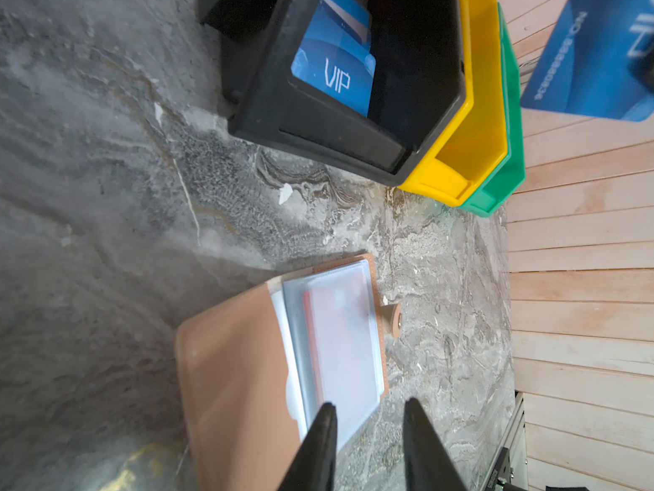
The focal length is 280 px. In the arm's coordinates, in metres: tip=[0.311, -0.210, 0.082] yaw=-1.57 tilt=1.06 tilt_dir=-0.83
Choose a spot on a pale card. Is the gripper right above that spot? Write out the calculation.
Pale card: at (341, 335)
Going straight down, the gripper lands at: (272, 391)
Gap right in the picture ~ 0.050 m
Gap up in the picture ~ 0.018 m
Picture right, in the arm's axes = (cos(yaw), sin(yaw)) = (cos(-1.57), sin(-1.57)) = (0.001, -1.000)
Picture up, in the arm's axes = (-sin(yaw), cos(yaw)) = (1.000, 0.001)
Move = gap right * picture right + gap up * picture up = 0.050 * (0.001, -1.000) + 0.018 * (1.000, 0.001) = (0.018, -0.050) m
Target = tip + move = (0.311, -0.210) + (0.018, -0.050) = (0.329, -0.260) m
Distance to move = sqrt(0.018**2 + (-0.050)**2) = 0.053 m
Lined up (within 0.02 m)? 0.053 >= 0.02, so no
